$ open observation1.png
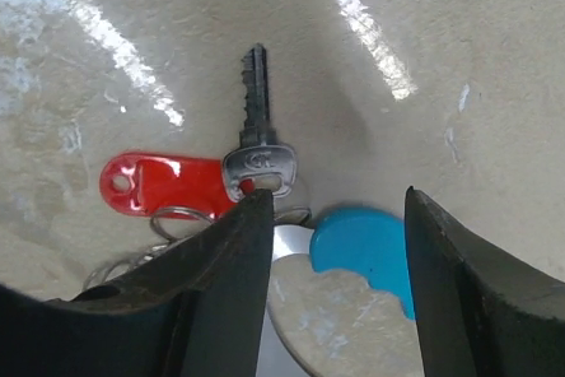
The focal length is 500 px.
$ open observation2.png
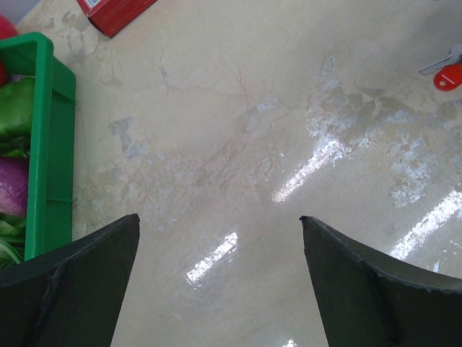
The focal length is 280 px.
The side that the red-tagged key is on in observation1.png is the left.
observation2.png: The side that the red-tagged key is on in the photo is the right.
